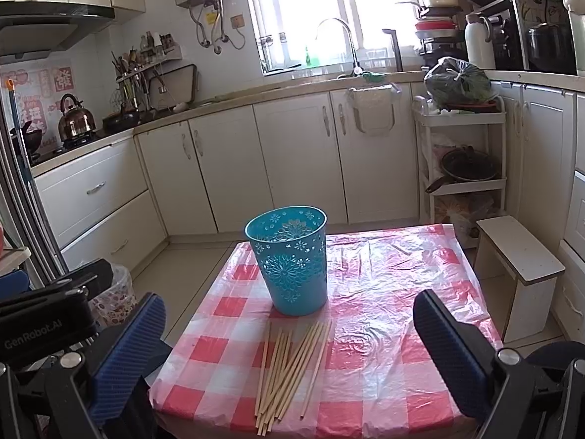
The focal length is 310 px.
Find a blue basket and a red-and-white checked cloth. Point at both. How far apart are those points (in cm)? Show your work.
Blue basket: at (302, 264), depth: about 45.9 cm
Red-and-white checked cloth: at (384, 418), depth: about 28.9 cm
Offset across the image: about 19.2 cm
Depth offset = 45.9 - 28.9 = 17.0 cm
Distance = sqrt(offset across the image^2 + depth offset^2) = sqrt(19.2^2 + 17.0^2) = 25.6 cm
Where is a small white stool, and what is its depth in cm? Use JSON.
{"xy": [508, 246], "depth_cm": 77.8}
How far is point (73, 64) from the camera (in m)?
1.553
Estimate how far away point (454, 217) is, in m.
1.122
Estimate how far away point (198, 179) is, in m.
1.618
